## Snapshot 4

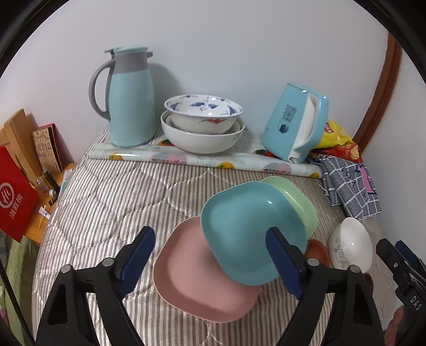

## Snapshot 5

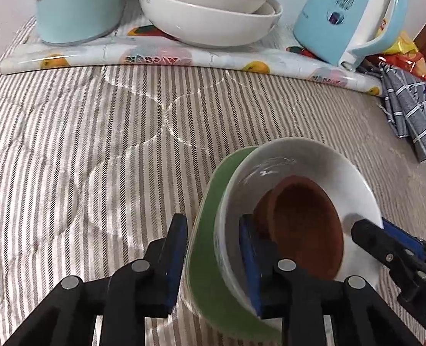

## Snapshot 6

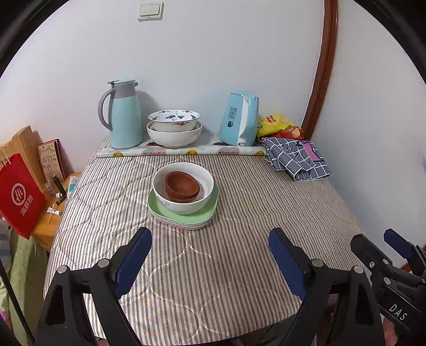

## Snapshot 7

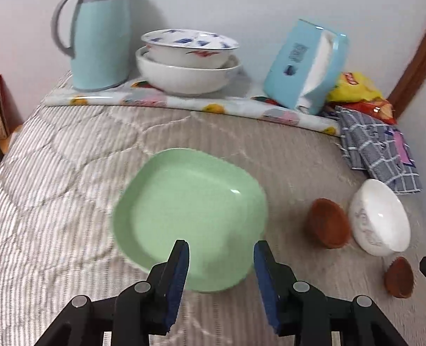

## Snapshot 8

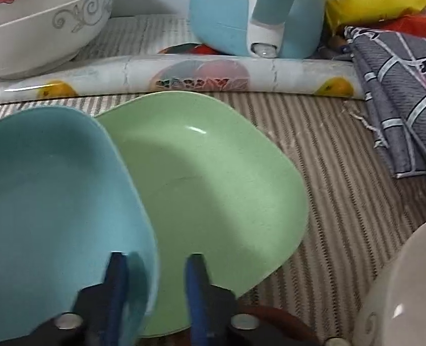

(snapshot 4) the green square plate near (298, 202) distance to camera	30.7 cm
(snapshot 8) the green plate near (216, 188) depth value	19.9 cm
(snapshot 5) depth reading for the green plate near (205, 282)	12.7 cm
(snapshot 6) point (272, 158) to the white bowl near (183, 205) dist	38.6 cm
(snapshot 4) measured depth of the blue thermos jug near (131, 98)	28.3 cm
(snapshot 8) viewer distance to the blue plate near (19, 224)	13.3 cm
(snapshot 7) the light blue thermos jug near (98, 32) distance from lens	27.6 cm
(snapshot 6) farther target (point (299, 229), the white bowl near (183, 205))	point (299, 229)
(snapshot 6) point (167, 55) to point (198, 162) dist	42.9 cm
